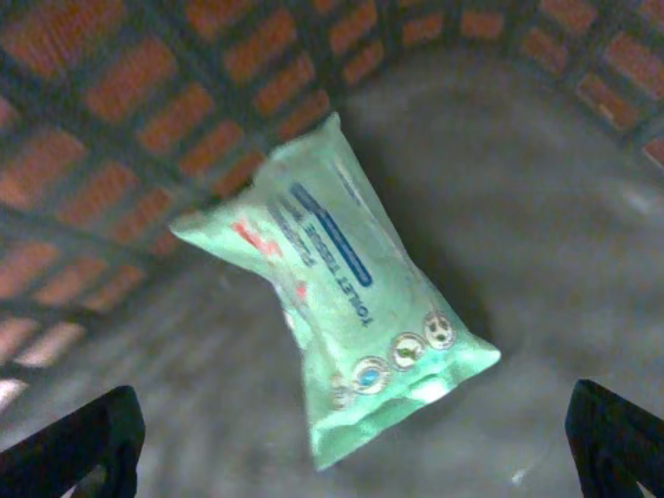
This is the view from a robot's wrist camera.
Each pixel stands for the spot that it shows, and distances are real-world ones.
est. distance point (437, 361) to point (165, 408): 12.9 cm
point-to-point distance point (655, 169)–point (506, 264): 6.8 cm
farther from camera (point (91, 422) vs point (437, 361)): point (437, 361)
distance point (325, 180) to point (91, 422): 12.1 cm
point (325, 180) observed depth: 17.9 cm
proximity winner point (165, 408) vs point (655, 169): point (655, 169)
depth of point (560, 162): 18.9 cm
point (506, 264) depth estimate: 18.9 cm
